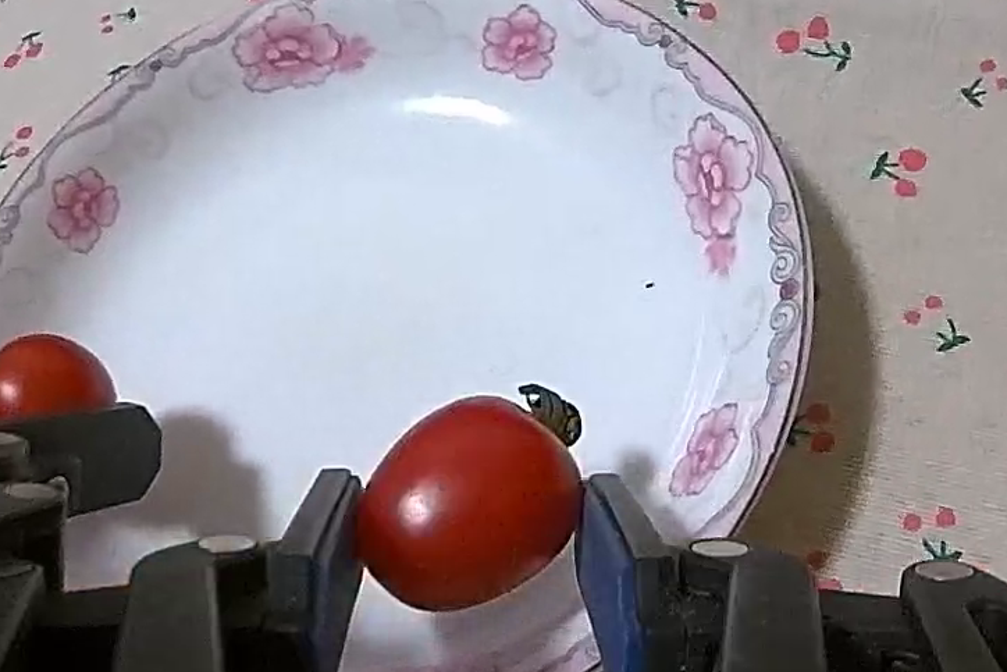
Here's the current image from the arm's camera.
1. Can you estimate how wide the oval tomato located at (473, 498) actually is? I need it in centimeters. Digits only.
3.1
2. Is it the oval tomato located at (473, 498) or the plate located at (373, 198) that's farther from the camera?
plate
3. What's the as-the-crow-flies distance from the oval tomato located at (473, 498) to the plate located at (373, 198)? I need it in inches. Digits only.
4.8
